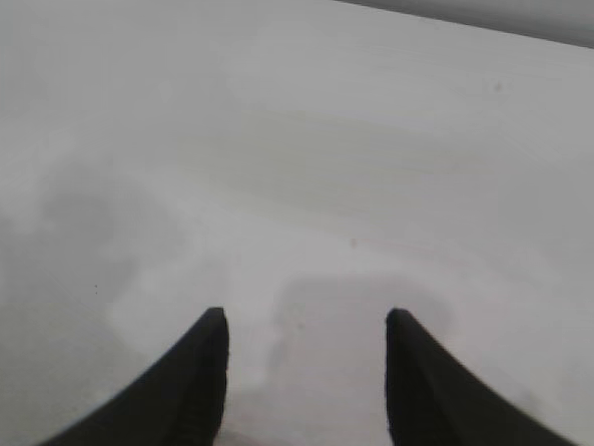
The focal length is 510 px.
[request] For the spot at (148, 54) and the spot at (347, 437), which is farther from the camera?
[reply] spot at (148, 54)
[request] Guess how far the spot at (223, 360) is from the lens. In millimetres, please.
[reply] 119
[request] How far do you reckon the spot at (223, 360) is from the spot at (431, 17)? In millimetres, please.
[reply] 319
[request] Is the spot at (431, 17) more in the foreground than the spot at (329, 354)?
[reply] no
